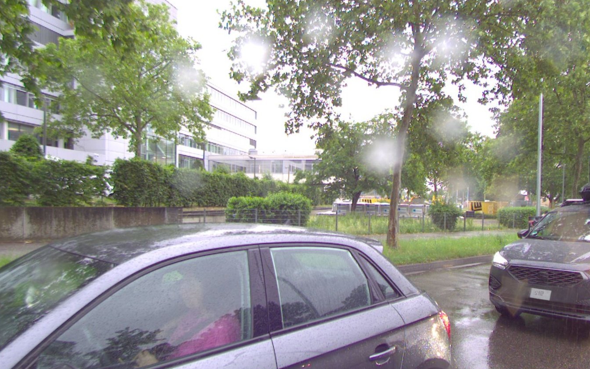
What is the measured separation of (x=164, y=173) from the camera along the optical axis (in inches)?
774

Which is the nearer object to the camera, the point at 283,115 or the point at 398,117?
the point at 283,115

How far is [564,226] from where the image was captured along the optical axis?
7.22m

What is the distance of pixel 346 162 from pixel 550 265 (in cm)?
2808

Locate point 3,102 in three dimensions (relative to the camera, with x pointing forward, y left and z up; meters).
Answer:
(47.16, 30.30, 8.20)

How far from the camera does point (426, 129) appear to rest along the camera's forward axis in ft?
50.7

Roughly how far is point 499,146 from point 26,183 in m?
25.3

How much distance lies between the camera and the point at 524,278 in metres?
5.42

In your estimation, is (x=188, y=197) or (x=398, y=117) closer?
(x=398, y=117)

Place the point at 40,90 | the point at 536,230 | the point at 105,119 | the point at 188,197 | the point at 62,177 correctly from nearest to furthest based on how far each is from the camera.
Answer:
the point at 536,230 → the point at 40,90 → the point at 62,177 → the point at 188,197 → the point at 105,119

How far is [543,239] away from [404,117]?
870 centimetres

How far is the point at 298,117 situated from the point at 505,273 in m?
9.86

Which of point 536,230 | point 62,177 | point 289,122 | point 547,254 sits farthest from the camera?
point 62,177

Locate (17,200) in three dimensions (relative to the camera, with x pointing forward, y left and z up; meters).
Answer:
(15.49, 9.57, -0.54)

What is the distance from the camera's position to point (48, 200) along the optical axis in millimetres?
15921

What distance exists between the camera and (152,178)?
18892 millimetres

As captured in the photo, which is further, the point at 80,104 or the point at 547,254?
the point at 80,104

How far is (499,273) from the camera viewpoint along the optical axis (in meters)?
5.71

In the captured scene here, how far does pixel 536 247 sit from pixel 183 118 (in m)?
31.1

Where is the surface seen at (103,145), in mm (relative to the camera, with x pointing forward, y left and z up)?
(52793, 22549, 4387)

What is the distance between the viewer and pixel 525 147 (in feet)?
87.0

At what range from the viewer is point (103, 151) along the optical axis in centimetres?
5281

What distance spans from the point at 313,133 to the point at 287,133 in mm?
1165
